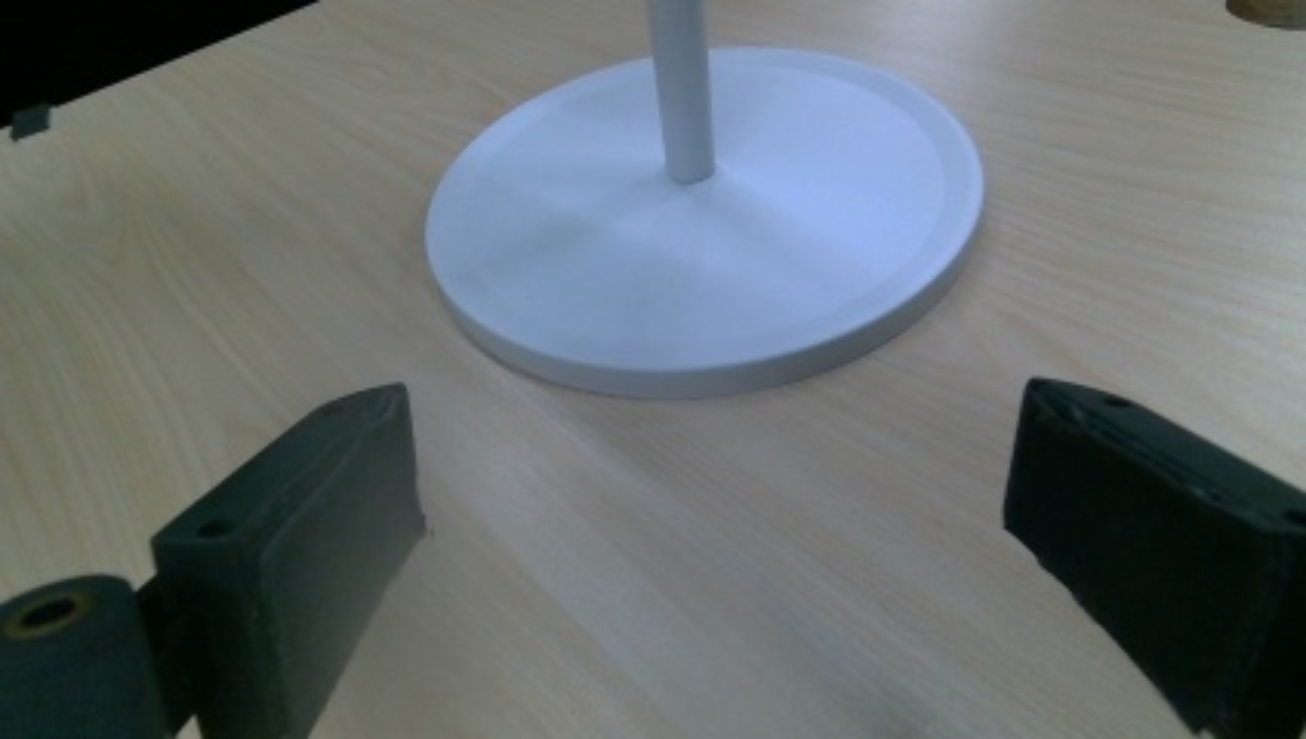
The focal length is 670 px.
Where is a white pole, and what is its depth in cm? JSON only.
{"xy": [682, 127], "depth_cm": 23.9}
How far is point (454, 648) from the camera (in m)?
0.156
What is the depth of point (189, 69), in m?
0.443
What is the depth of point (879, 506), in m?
0.165
